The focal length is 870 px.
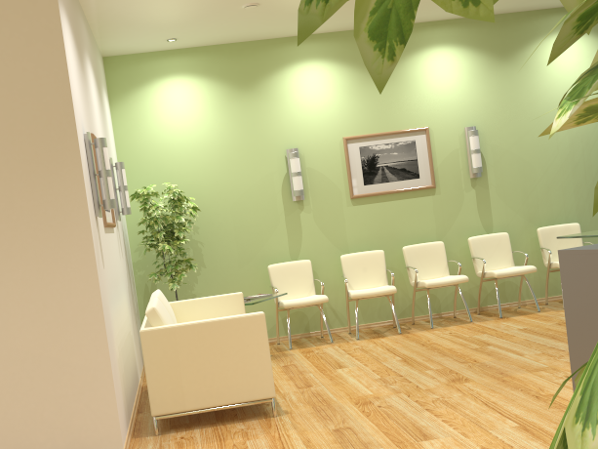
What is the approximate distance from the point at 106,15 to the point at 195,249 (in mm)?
2864

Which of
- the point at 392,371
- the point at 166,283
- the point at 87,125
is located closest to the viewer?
the point at 87,125

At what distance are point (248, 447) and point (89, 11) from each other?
13.8 feet

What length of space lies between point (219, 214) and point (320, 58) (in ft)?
6.81

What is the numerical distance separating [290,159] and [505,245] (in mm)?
2640

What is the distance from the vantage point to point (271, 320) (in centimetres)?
969

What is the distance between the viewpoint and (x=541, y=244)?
32.5ft

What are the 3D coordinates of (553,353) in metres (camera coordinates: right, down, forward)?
(2.06, 1.05, 7.01)

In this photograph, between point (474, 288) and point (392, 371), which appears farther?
point (474, 288)

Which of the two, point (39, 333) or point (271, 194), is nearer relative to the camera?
point (39, 333)

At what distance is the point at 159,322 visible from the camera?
6000 mm

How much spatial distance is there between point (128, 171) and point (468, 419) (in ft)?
17.7

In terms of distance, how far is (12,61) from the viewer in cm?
535

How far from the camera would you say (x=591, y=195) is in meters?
10.2

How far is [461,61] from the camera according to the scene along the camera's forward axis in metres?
10.0

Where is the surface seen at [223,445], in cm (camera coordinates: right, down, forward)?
(-48, 140, 540)

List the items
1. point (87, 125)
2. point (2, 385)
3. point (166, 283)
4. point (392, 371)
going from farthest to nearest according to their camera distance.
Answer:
point (166, 283) > point (392, 371) > point (87, 125) > point (2, 385)

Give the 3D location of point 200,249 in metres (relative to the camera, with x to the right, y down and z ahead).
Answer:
(-1.09, 0.28, 9.58)

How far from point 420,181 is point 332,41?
186cm

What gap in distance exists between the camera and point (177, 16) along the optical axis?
8.12m

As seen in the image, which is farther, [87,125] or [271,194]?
[271,194]

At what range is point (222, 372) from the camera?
5.94 metres

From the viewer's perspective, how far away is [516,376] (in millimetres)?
6348
